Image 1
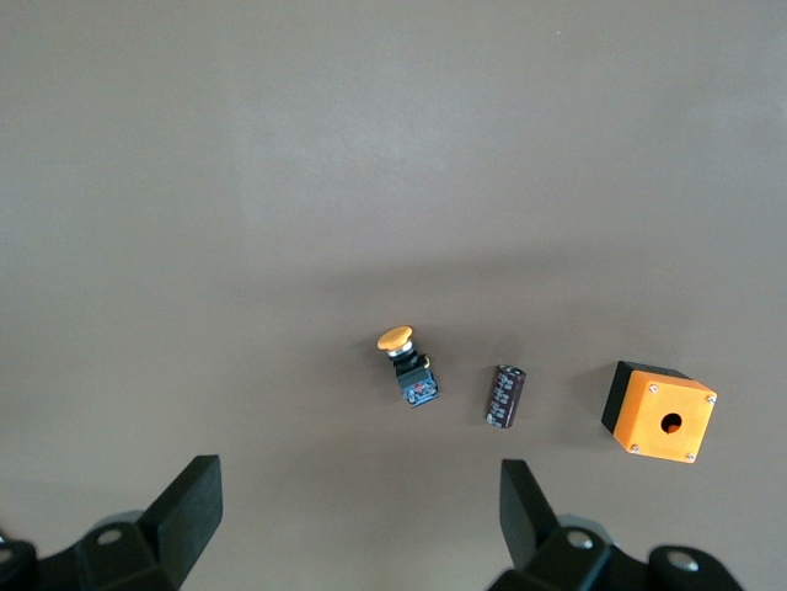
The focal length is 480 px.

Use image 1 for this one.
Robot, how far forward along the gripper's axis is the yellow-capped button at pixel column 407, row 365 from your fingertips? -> 0.323 m.
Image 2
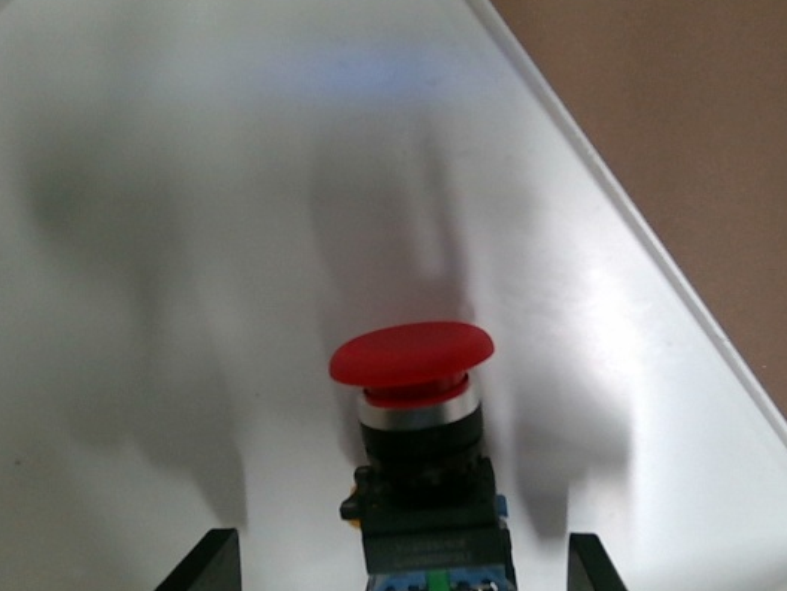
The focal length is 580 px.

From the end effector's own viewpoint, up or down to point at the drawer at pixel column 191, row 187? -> Up.
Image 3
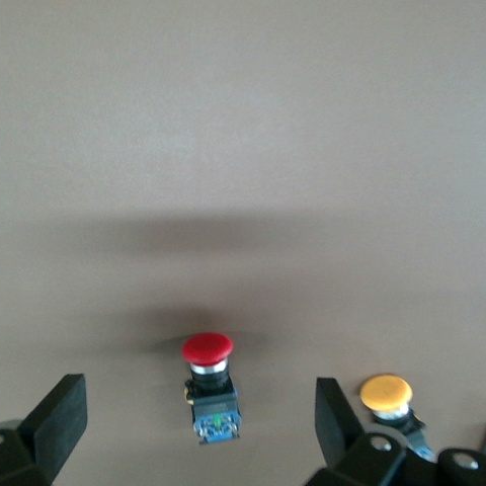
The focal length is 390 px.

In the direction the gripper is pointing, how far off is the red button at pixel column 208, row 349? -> 0.123 m.
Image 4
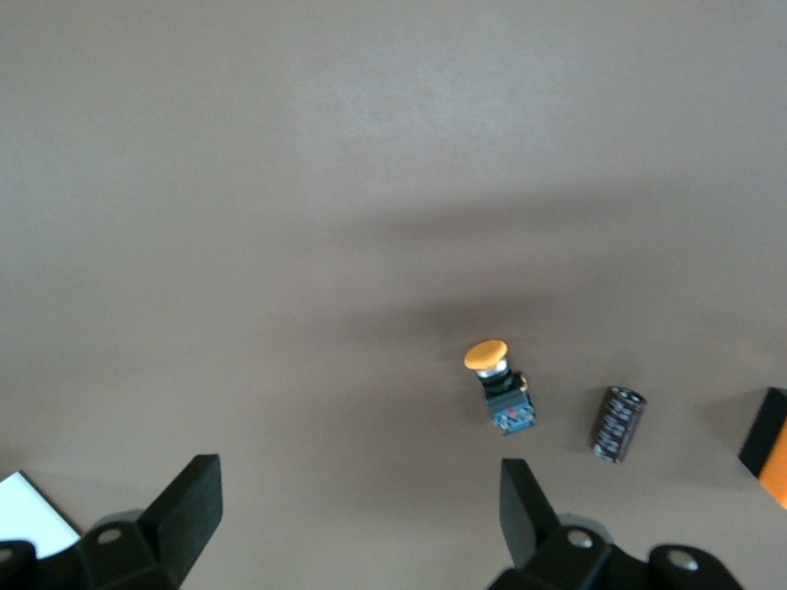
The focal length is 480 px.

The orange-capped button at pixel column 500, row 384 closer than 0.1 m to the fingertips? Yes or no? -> No.
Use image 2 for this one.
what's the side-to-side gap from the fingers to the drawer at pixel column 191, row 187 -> Left 0.058 m.
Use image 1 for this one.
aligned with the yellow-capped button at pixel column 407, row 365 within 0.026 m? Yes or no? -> No.
